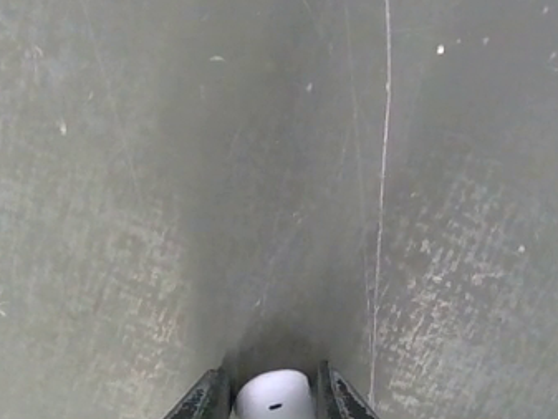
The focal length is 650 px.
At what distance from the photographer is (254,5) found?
0.132 meters

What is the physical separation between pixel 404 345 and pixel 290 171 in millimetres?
48

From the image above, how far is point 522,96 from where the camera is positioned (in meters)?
0.135

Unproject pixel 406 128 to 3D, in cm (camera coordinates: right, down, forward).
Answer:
(2.6, -1.6, 13.7)

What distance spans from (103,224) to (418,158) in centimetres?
6.8

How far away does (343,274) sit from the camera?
0.143 meters

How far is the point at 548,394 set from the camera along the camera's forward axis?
0.149m

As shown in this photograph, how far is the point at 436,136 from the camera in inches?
5.40

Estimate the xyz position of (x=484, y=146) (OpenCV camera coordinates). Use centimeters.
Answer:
(4.3, -1.3, 13.7)

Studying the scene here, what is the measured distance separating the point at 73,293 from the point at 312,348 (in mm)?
55

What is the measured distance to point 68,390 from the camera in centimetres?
14.8

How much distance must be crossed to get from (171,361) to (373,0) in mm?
88

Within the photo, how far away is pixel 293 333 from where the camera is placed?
0.146 metres

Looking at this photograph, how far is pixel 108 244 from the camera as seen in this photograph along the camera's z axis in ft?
0.464

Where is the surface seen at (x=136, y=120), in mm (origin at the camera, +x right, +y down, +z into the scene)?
(-29, -18, 136)

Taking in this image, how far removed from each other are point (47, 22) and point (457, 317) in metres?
0.106

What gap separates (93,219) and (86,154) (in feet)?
0.045

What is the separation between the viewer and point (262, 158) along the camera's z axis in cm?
13.8
